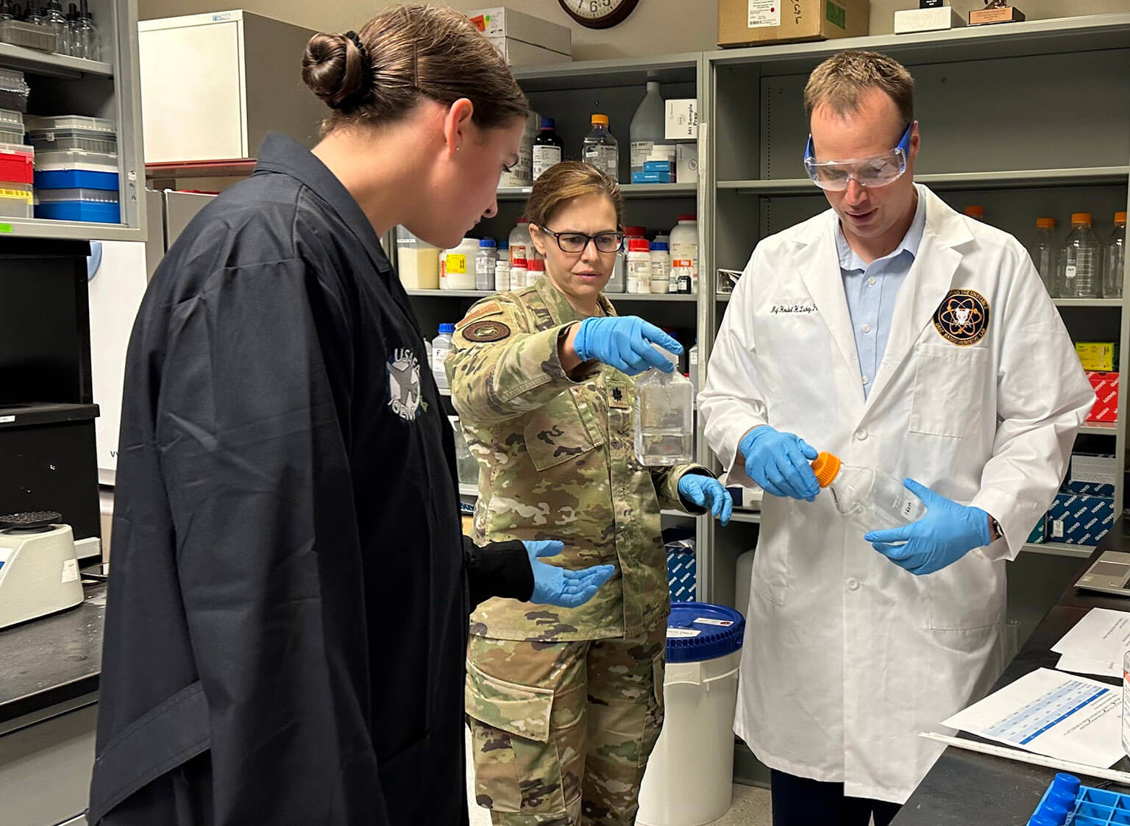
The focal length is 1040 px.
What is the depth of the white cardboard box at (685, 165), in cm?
318.2
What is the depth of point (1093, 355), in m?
2.840
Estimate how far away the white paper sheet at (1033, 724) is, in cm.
130.3
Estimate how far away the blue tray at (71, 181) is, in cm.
219.1
